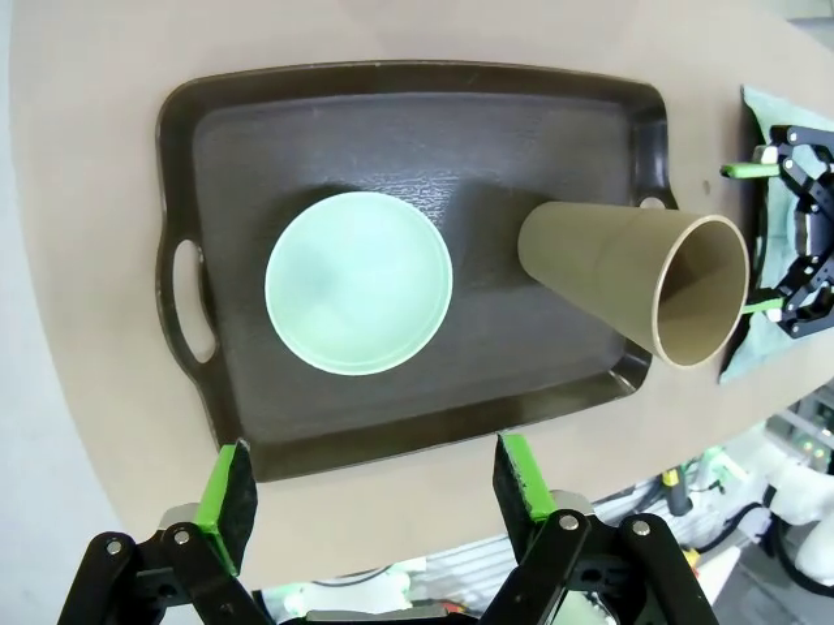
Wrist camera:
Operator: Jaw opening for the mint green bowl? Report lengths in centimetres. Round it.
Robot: 11
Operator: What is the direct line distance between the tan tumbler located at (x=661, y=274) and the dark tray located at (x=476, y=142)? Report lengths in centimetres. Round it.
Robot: 18
